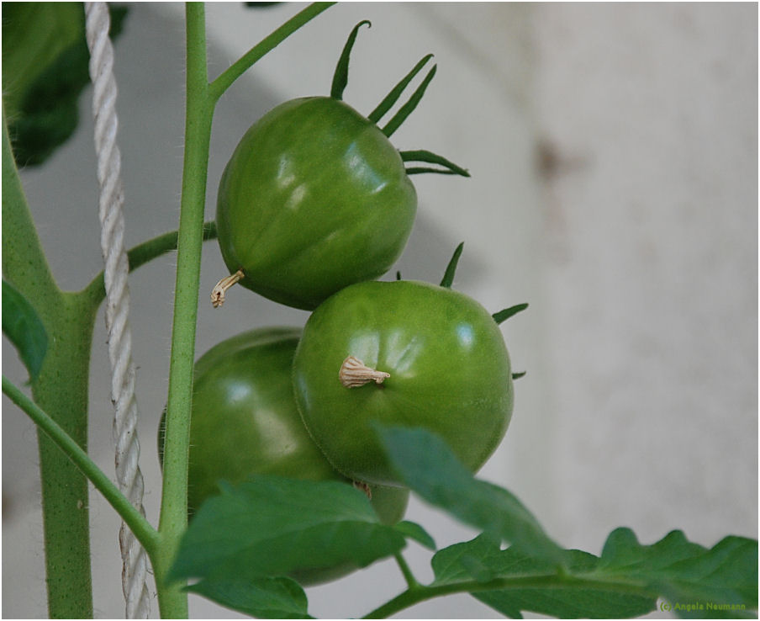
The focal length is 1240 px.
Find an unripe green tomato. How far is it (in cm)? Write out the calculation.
Position in the image: (260, 427)
Endpoints: (207, 353), (356, 568)
Size in the image = √((356 − 207)² + (568 − 353)²) = 262 px
Physical size ≈ 6.6 cm
Distance from the camera = focal length × physical size ÷ size in the image = 1240 × 6.6 ÷ 262 = 31.2 cm
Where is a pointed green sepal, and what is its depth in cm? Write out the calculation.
Position in the image: (344, 63)
Endpoints: (333, 98), (364, 19)
Size in the image = √((364 − 333)² + (98 − 19)²) = 85 px
Physical size ≈ 2.3 cm
Distance from the camera = focal length × physical size ÷ size in the image = 1240 × 2.3 ÷ 85 = 33.6 cm
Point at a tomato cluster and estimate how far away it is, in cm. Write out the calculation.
Position in the image: (356, 325)
Endpoints: (348, 569), (356, 26)
Size in the image = √((356 − 348)² + (569 − 26)²) = 543 px
Physical size ≈ 13.5 cm
Distance from the camera = focal length × physical size ÷ size in the image = 1240 × 13.5 ÷ 543 = 30.8 cm
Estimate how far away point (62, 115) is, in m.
0.42
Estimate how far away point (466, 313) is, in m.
0.29
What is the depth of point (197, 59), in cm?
30.7
